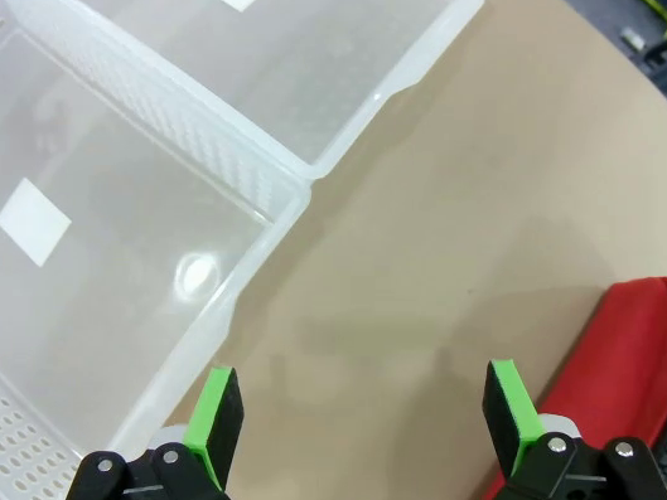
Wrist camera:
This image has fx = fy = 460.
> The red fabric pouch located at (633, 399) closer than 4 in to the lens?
no
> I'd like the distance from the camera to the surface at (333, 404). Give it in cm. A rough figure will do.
Close to 25 cm.
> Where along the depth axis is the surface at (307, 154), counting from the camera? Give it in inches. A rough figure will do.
I'd estimate 10 in.
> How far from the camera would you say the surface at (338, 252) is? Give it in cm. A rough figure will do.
Roughly 26 cm from the viewpoint.
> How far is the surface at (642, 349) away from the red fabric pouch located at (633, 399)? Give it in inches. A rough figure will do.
1 in or so.
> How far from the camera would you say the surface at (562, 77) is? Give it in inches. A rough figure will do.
I'd estimate 12 in.
